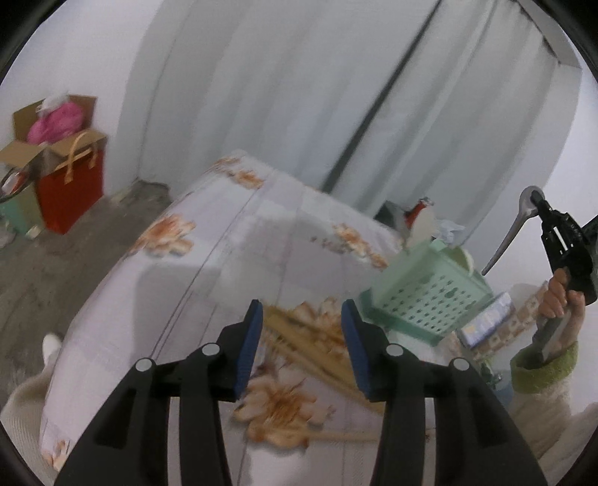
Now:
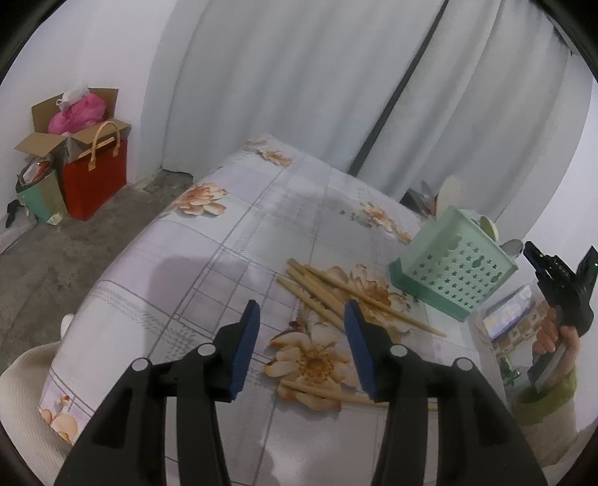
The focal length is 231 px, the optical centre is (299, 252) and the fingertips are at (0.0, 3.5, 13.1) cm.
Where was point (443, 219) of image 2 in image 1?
[416, 254]
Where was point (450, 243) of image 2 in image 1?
[422, 278]
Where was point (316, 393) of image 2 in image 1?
[284, 432]
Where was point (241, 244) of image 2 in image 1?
[208, 286]
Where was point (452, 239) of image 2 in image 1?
[424, 274]
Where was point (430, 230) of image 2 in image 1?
[402, 264]
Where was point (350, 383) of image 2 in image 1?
[317, 420]
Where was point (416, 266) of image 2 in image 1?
[387, 299]
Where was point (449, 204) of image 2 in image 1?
[422, 239]
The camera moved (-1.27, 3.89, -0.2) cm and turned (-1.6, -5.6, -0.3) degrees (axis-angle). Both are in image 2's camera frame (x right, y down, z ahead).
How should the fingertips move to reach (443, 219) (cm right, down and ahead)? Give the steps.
Same point in image 1: (416, 254)
Lens distortion: too large to triangulate
Depth by eye ~ 25.5 cm
Right of the camera ~ 18.7 cm
Down from the camera ~ -4.3 cm
From the fingertips = (right, down, depth) - fingertips = (18.7, -4.3, 25.5) - (0.0, 3.5, 13.1) = (18.7, -7.8, 12.4) cm
Would the fingertips close on that exact spot? no
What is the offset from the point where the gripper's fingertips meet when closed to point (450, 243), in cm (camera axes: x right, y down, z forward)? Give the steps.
Same point in image 1: (422, 278)
Lens distortion: too large to triangulate
Depth by eye ~ 25.9 cm
Right of the camera ~ 20.1 cm
Down from the camera ~ -1.2 cm
From the fingertips = (right, down, depth) - fingertips = (20.1, -1.2, 25.9) - (0.0, 3.5, 13.1) = (20.1, -4.7, 12.8) cm
Would the fingertips close on that exact spot? no
